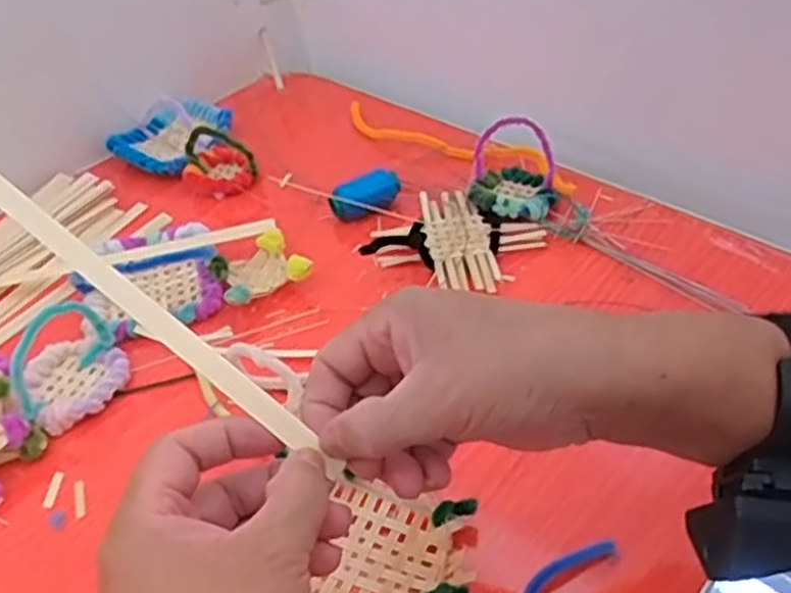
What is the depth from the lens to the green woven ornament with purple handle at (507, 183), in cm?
58.4
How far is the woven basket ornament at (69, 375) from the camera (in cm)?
47.3
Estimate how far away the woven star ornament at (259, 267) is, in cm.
54.2
